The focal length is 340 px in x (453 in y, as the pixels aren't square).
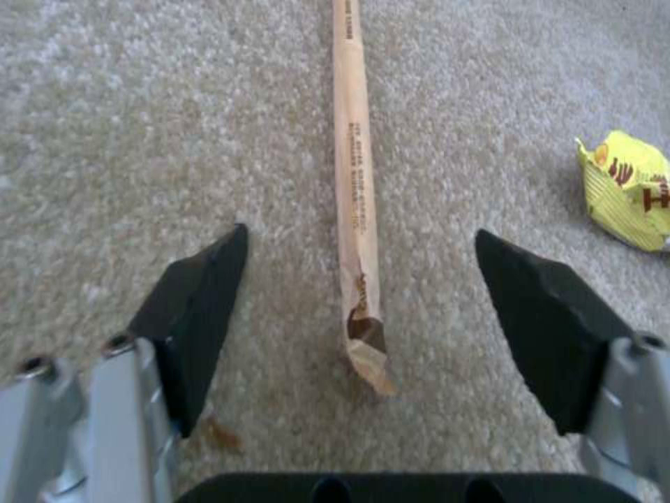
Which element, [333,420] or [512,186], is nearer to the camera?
[333,420]

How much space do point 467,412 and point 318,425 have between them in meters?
0.056

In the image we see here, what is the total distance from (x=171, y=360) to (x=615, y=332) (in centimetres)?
10.1

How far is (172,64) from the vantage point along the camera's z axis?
156 mm

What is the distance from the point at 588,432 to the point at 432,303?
65mm

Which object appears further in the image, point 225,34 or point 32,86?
point 225,34

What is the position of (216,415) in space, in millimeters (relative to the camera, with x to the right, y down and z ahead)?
(-35, 37, 101)

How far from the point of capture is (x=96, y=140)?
128 millimetres

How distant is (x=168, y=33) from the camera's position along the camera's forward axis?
16.4 cm

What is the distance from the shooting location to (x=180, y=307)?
0.082m

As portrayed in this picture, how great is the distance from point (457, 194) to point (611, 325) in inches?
4.00

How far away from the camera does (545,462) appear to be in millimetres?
122

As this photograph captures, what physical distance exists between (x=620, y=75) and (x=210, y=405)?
1.276ft

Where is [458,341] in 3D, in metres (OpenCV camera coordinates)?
(0.050, 0.027, 0.134)

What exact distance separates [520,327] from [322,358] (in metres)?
0.064

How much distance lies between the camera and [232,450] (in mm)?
98

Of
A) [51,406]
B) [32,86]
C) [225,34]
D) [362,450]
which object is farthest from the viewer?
[225,34]

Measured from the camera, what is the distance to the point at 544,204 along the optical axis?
19.1cm

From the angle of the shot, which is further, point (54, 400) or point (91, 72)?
point (91, 72)

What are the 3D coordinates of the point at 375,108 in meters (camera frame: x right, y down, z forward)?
(0.023, -0.058, 0.184)

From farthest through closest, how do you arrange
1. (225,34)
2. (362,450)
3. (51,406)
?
(225,34) → (362,450) → (51,406)

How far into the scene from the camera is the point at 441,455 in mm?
114

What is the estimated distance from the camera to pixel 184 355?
0.078 m
